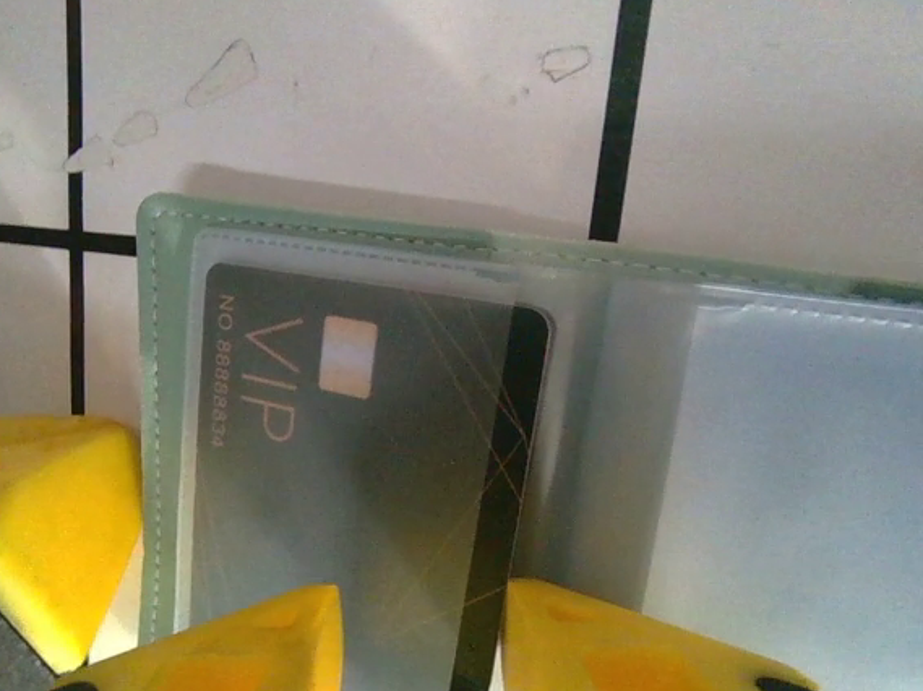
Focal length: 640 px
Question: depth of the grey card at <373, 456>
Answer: Around 9.2 centimetres.

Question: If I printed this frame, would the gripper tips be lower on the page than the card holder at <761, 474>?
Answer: Yes.

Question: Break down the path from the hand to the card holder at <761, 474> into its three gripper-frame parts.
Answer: Right 4.0 centimetres; up 2.9 centimetres; back 0.6 centimetres.

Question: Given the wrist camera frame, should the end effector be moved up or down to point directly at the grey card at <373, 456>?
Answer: Up.

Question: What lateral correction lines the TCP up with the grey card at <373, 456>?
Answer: Left 0.6 centimetres.

